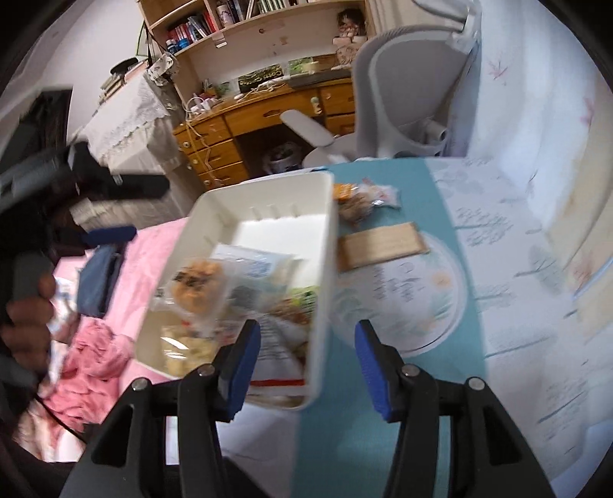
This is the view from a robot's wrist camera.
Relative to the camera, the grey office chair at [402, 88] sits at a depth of 397 millimetres.
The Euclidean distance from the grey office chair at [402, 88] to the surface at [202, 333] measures 611 millimetres.
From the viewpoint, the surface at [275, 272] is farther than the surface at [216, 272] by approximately 50 millimetres.
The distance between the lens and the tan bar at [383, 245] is 329 millimetres.
